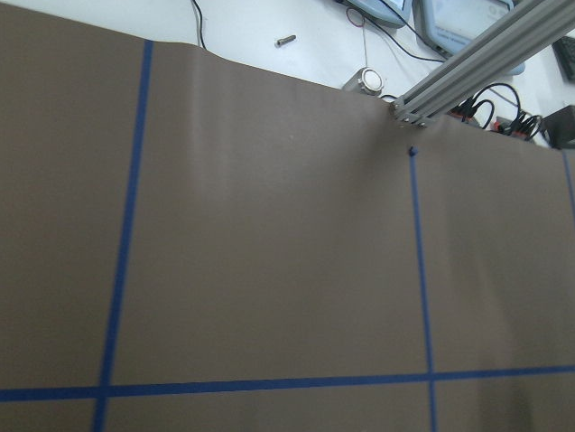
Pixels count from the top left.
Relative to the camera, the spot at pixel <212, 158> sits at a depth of 49.0 centimetres.
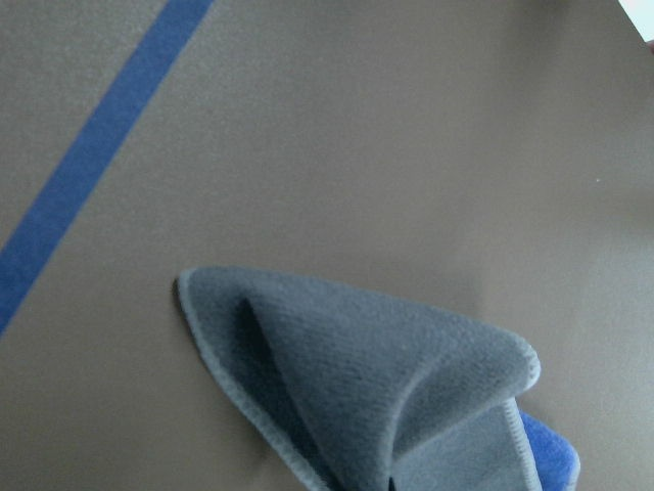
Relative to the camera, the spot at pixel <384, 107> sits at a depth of 17.9 centimetres.
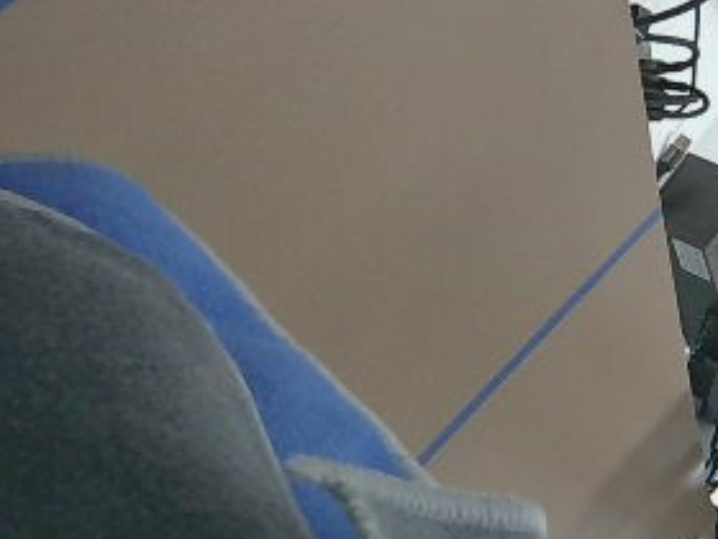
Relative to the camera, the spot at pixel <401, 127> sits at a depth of 58.9 centimetres.
